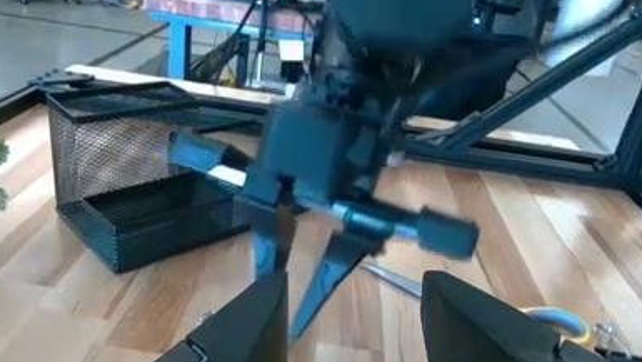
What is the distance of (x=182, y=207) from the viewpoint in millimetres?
431

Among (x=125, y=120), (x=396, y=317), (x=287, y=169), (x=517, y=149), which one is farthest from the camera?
(x=517, y=149)

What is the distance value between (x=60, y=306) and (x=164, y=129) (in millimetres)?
164

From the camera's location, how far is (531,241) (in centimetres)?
51.2

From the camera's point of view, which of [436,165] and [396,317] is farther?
[436,165]

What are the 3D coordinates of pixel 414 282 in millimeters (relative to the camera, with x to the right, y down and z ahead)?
(73, 80, 421)

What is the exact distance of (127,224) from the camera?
405 millimetres

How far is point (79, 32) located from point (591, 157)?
4.00 metres

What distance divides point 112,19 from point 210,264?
15.040ft

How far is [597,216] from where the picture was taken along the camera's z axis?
1.922 ft

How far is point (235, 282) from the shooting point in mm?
390

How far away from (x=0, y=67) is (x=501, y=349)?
3.52 metres

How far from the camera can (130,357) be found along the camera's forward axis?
309 mm

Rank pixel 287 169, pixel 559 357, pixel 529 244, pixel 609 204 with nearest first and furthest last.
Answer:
pixel 559 357 < pixel 287 169 < pixel 529 244 < pixel 609 204

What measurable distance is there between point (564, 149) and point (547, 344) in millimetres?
699

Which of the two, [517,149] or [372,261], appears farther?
[517,149]

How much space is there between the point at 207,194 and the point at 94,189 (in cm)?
8.8

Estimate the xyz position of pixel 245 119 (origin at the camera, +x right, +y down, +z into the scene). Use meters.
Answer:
(-0.093, -0.076, 0.672)

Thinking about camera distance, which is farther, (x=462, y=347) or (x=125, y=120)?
(x=125, y=120)

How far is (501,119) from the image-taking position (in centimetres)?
63.7

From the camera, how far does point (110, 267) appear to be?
0.38 meters

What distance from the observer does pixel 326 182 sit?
0.28 metres

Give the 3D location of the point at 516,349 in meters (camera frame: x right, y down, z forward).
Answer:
(0.026, 0.022, 0.071)
